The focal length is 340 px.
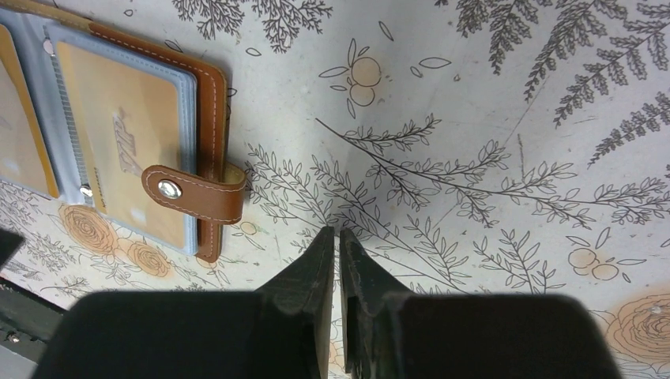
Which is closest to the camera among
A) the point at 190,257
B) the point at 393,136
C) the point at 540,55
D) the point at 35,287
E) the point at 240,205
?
the point at 540,55

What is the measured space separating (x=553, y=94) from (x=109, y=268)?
25.7 centimetres

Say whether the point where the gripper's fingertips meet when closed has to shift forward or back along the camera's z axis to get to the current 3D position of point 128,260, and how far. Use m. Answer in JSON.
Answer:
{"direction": "forward", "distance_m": 0.060}

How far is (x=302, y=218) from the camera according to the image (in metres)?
0.154

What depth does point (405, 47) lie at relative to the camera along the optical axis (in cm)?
10.7

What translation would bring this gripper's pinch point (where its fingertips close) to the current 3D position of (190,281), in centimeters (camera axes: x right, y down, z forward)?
(-8.8, 3.4, 5.4)

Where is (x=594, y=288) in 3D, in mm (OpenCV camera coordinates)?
(100, 37, 132)

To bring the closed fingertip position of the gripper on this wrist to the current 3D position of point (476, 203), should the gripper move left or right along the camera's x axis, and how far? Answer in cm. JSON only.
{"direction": "right", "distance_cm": 5.3}

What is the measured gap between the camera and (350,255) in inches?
4.37

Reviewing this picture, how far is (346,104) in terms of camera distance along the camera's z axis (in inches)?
4.78

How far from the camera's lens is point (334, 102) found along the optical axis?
122 millimetres

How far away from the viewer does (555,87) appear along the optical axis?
0.331ft

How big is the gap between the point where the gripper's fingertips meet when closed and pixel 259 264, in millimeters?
53

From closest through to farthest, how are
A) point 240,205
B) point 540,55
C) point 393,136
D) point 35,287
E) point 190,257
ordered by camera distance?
point 540,55 < point 393,136 < point 240,205 < point 190,257 < point 35,287

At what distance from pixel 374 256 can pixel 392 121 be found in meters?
0.064

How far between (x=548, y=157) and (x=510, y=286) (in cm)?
6.0

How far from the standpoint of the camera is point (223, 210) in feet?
0.457

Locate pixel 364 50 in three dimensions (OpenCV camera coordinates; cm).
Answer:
(0.9, -4.6, 11.0)

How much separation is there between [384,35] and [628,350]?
0.163 meters

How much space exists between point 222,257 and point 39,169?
10.0 centimetres

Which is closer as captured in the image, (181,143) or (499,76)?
(499,76)

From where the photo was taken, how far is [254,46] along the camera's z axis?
11.9 centimetres

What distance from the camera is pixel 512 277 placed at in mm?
140

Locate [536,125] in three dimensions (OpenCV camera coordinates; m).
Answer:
(0.063, -0.022, 0.108)

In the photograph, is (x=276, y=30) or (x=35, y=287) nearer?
(x=276, y=30)

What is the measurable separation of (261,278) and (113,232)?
95 millimetres

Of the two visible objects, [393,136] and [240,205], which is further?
[240,205]
